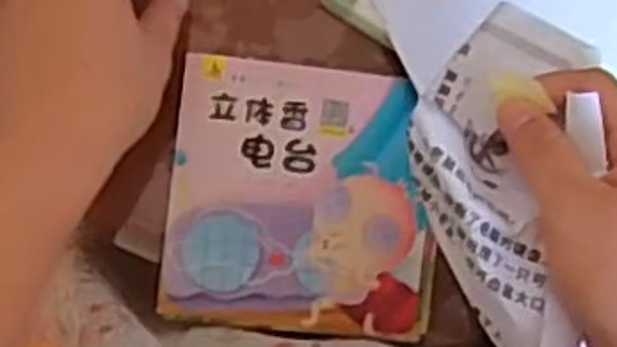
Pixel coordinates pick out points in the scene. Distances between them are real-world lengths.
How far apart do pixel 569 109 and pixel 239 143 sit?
0.176m

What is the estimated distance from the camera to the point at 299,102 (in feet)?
1.711

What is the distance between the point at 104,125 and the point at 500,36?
0.552 ft

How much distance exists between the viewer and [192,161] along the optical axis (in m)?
0.514

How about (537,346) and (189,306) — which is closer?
(537,346)

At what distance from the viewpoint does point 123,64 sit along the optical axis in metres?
0.424

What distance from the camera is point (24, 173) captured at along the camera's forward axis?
15.17 inches

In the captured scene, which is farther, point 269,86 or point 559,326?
point 269,86

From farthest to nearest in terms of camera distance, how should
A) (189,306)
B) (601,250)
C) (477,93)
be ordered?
(189,306) > (477,93) > (601,250)

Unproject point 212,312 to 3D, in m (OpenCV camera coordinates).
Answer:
(-0.048, 0.069, 0.514)

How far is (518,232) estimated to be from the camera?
16.05 inches

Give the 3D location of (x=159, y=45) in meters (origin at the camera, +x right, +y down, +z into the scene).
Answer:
(-0.064, -0.055, 0.447)

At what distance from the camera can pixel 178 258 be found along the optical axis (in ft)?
1.684

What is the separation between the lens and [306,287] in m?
0.521

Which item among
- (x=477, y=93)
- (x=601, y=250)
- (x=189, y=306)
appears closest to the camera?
(x=601, y=250)

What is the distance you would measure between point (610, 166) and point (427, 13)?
14.7 cm

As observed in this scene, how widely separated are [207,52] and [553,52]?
180mm

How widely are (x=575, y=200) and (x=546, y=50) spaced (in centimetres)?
7.7

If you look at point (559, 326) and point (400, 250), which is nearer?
point (559, 326)

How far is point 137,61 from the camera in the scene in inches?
16.97

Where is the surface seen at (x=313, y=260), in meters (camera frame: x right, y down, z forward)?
(0.003, 0.044, 0.522)

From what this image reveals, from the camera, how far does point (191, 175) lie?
514 millimetres

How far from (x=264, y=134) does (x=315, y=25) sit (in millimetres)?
63
